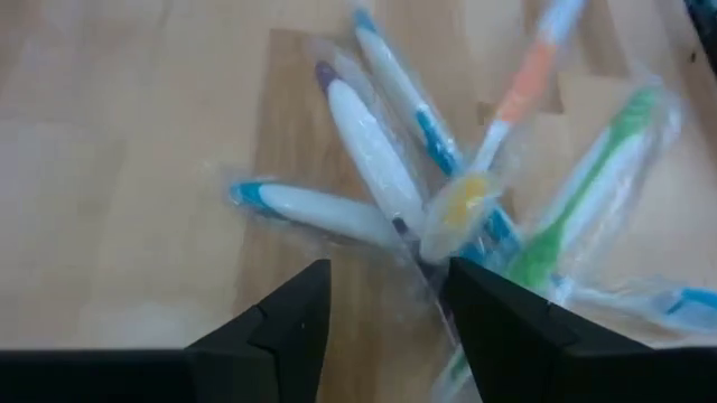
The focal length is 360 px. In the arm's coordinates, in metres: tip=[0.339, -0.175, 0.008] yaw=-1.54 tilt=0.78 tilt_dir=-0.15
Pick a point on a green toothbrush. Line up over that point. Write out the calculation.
Green toothbrush: pixel (543, 253)
Where the gripper would land: (383, 278)
Gap right in the image ≈ 0.046 m
Gap up in the image ≈ 0.005 m
Image right, in the arm's axes = (cos(yaw), sin(yaw)) = (cos(-1.54), sin(-1.54)) = (0.031, -1.000)
Image up, in the arm's axes = (-sin(yaw), cos(yaw)) = (1.000, 0.031)
Move = gap right · image right + gap up · image up = 0.046 · (0.031, -1.000) + 0.005 · (1.000, 0.031) = (0.006, -0.046) m
New position = tip + move = (0.339, -0.175) + (0.006, -0.046) = (0.345, -0.221) m
Length of the move = √(0.006² + (-0.046)²) = 0.046 m
Lined up before the move (within 0.02 m)? 0.046 ≥ 0.02, so no
